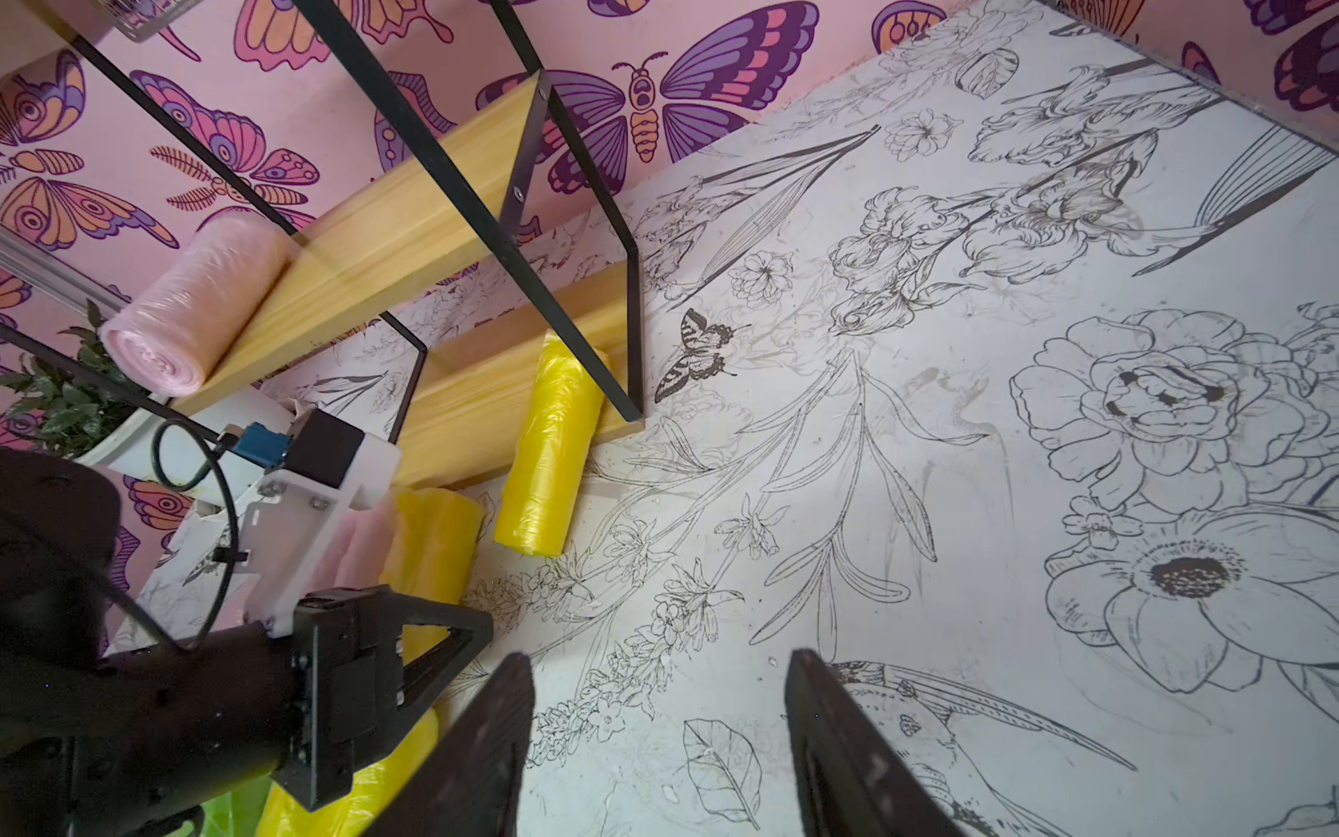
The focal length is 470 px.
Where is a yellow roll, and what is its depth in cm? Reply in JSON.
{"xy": [565, 402], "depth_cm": 33.5}
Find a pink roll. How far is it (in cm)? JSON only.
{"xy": [169, 335], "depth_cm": 29.1}
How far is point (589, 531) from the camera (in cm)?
33.1
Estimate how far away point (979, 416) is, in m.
0.258
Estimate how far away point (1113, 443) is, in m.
0.224
